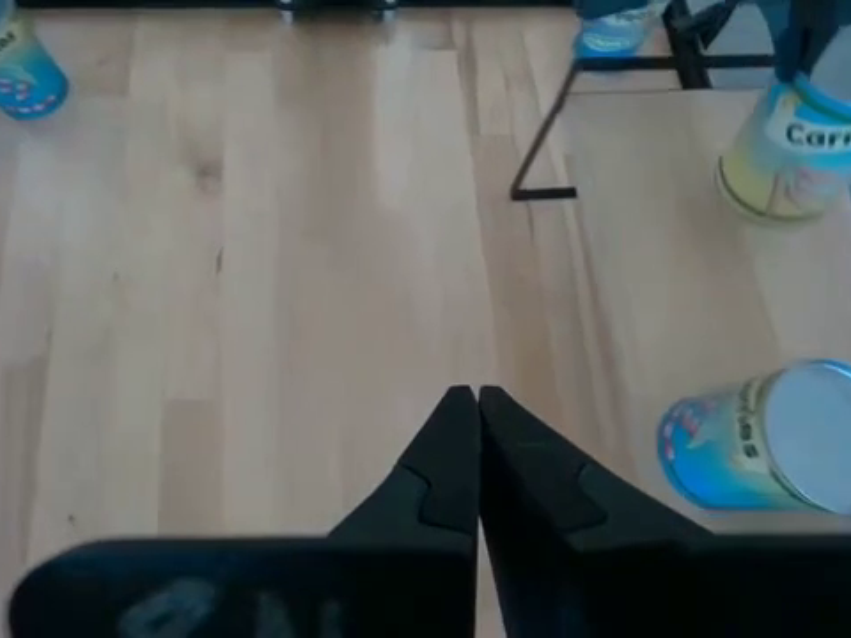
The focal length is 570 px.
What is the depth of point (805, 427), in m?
0.252
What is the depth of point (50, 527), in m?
0.433
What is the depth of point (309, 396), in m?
0.480
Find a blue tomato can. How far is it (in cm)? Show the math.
Pixel: (789, 442)
Edges: (784, 510), (790, 366)
Apparent span = sqrt((790 - 784)**2 + (510 - 366)**2) = 144 px
True span ~ 6.6 cm
Depth = focal length * true span / apparent span = 570 * 6.6 / 144 = 26.1 cm
